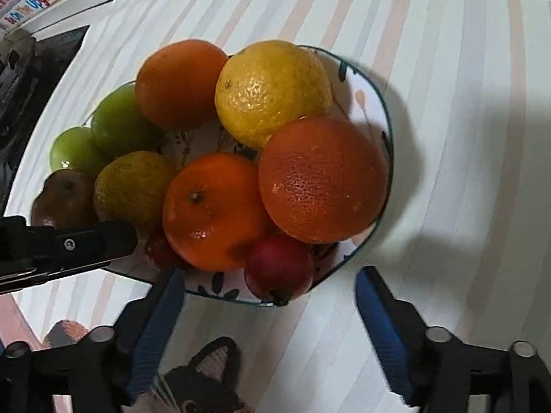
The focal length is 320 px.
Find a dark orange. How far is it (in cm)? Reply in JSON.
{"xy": [214, 216], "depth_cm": 14.2}
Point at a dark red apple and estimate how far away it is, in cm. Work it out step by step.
Location: (280, 265)
Endpoints: (249, 256), (311, 284)
Apparent size = √((311 − 249)² + (284 − 256)²) = 68 px
Physical size ≈ 2.9 cm
Distance from the camera = focal length × physical size ÷ apparent size = 320 × 2.9 ÷ 68 = 13.6 cm
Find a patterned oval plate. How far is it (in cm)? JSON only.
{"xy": [357, 100], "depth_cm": 16.5}
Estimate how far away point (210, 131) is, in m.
0.22
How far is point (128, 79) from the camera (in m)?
0.30
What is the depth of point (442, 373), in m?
0.06
